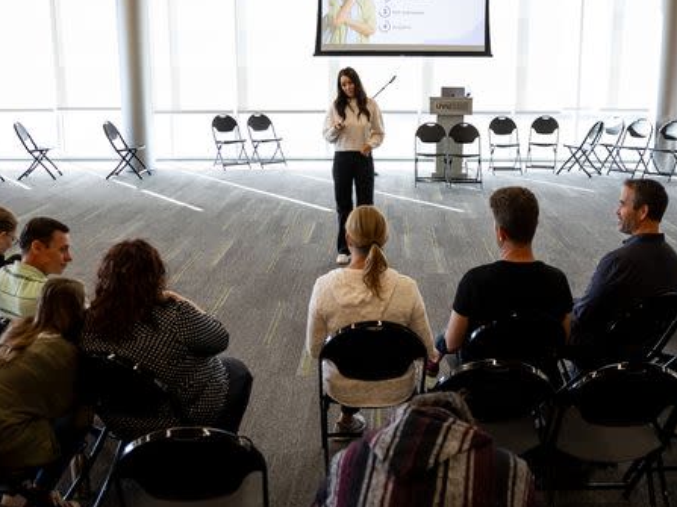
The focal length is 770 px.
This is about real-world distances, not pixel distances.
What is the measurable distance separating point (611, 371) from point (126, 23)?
402 inches

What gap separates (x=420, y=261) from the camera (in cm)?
675

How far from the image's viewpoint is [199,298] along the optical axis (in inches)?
230

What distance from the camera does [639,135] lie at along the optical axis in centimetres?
1109

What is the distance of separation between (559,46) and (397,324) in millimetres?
10561

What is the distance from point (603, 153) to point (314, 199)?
224 inches

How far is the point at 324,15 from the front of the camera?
1089 cm

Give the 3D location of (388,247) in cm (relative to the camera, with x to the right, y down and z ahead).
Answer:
(48, -6, 724)

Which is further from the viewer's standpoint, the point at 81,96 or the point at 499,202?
the point at 81,96

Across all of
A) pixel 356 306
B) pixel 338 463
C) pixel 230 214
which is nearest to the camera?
pixel 338 463

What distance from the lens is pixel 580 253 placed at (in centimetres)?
699

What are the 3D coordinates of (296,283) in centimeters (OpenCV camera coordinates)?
(-34, 24, 620)

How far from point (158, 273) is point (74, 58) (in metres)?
11.2

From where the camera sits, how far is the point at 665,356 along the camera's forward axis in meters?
4.49

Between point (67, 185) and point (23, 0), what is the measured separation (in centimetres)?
402

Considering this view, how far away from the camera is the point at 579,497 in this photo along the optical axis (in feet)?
10.4

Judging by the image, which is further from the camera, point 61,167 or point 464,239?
point 61,167

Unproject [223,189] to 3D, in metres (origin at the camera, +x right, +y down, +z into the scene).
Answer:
(-1.53, -0.85, 10.33)

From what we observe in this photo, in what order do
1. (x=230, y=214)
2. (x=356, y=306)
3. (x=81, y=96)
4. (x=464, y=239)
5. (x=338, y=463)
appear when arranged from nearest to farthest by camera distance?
(x=338, y=463) → (x=356, y=306) → (x=464, y=239) → (x=230, y=214) → (x=81, y=96)

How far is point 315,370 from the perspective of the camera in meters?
4.50

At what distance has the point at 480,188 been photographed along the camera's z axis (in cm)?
1033

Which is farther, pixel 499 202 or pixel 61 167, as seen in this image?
pixel 61 167

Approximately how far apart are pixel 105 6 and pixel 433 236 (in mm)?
8294
